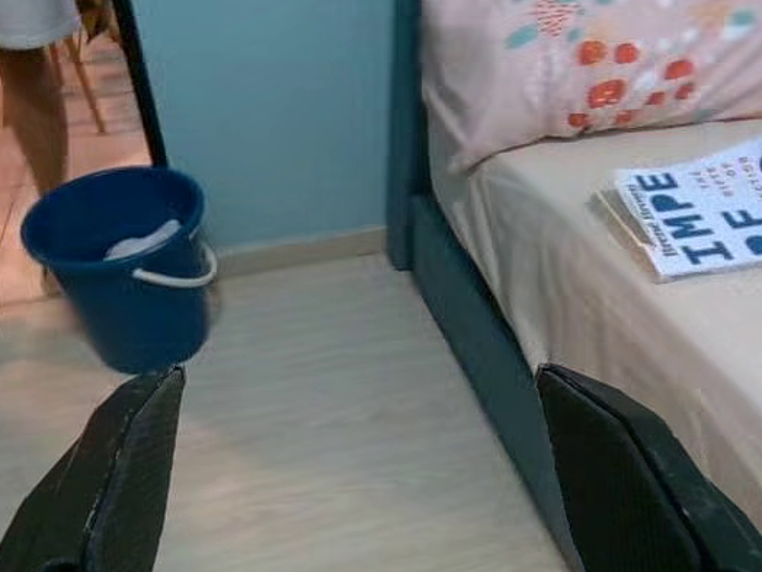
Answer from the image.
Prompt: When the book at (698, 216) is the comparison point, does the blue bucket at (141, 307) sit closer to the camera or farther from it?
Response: Farther

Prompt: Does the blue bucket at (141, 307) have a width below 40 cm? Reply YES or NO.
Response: YES

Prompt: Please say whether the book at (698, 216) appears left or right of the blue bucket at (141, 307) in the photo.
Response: Right

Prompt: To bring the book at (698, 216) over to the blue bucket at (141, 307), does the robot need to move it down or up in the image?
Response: Down

